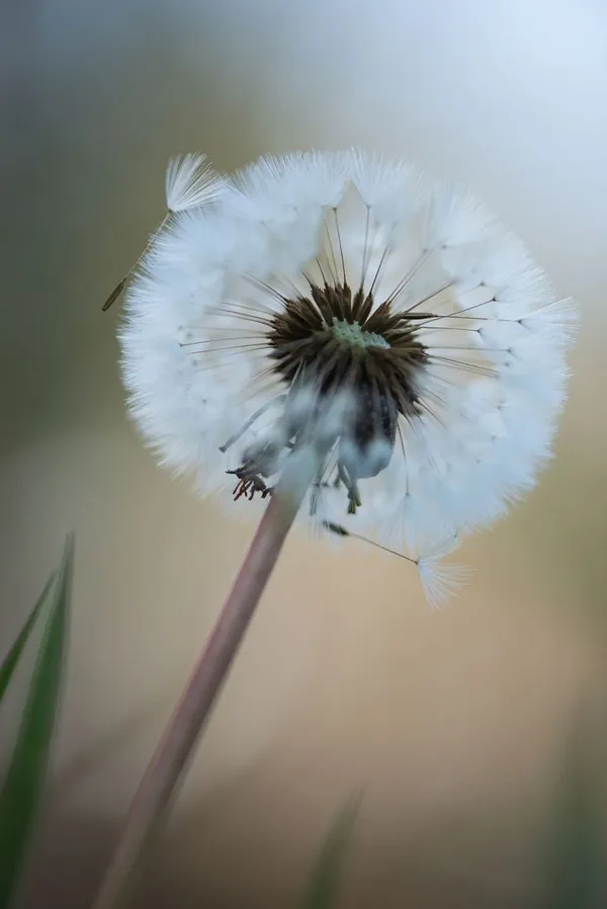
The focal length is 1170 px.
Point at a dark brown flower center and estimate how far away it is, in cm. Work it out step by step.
Pixel: (347, 366)
Endpoints: (349, 508), (361, 292)
Apparent size = sqrt((361 - 349)^2 + (508 - 292)^2) = 216 px
Real size: about 1.9 cm
Distance from the camera = focal length * real size / apparent size = 1170 * 1.9 / 216 = 10.3 cm
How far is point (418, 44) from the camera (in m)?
0.123
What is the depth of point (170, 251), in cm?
10.8
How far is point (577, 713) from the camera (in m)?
0.117
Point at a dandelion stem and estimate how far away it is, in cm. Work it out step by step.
Pixel: (199, 696)
Endpoints: (102, 906), (299, 475)
Apparent size = sqrt((299 - 102)^2 + (906 - 475)^2) = 474 px
Real size: about 4.2 cm
Distance from the camera = focal length * real size / apparent size = 1170 * 4.2 / 474 = 10.4 cm
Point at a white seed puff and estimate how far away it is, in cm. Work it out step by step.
Pixel: (347, 345)
Endpoints: (149, 252), (549, 442)
Apparent size = sqrt((549 - 149)^2 + (442 - 252)^2) = 443 px
Real size: about 4.1 cm
Distance from the camera = focal length * real size / apparent size = 1170 * 4.1 / 443 = 10.8 cm
